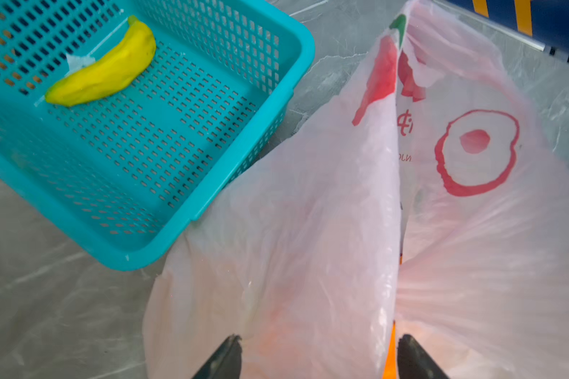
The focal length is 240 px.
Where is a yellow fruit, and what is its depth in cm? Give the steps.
Position in the image: (109, 75)
Endpoints: (67, 106), (151, 31)
Apparent span = √((151 - 67)² + (106 - 31)²) = 113 px
Physical span ≈ 14.3 cm
Distance = focal length × physical span / apparent span = 240 × 14.3 / 113 = 30.4 cm
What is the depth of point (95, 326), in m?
0.268
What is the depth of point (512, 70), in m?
0.365
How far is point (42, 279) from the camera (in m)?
0.278
